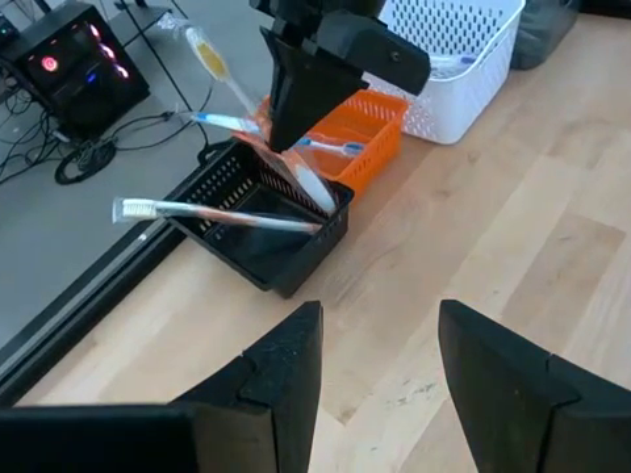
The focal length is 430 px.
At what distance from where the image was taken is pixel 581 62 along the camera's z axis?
1.455 ft

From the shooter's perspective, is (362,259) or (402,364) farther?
(362,259)

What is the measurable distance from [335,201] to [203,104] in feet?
6.510

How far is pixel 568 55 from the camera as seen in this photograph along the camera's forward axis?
45.6 cm

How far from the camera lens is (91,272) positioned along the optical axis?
1694 mm

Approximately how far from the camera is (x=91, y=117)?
2.235m

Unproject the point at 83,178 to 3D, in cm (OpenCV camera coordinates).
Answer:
(-109.8, -27.7, 207.4)

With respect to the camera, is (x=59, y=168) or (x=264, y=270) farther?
(x=59, y=168)

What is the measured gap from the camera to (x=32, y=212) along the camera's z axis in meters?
2.038

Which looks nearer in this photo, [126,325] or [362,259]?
[362,259]

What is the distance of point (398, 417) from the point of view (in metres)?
0.294

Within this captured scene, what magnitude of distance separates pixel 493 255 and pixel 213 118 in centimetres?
29.9

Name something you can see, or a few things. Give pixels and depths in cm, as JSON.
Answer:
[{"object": "black bin", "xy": [259, 216], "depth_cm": 39.8}]

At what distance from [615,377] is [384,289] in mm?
172

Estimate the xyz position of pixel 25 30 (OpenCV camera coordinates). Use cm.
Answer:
(-137.0, -97.5, 208.6)

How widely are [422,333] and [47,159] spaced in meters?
2.468

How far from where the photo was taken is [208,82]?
226.5cm

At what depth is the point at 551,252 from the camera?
0.331 m
